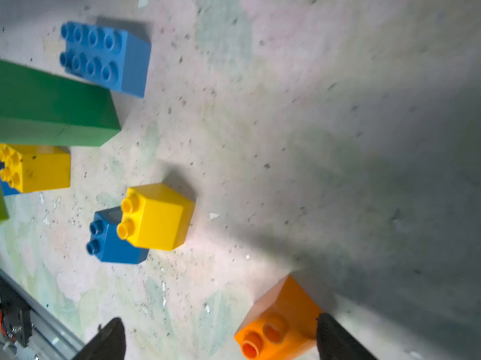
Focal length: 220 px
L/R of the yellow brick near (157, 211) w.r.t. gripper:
Left
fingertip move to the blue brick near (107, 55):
Left by 7.0 cm, up by 10.0 cm, forward by 10.1 cm
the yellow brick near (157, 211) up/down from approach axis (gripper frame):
Up by 2.2 cm
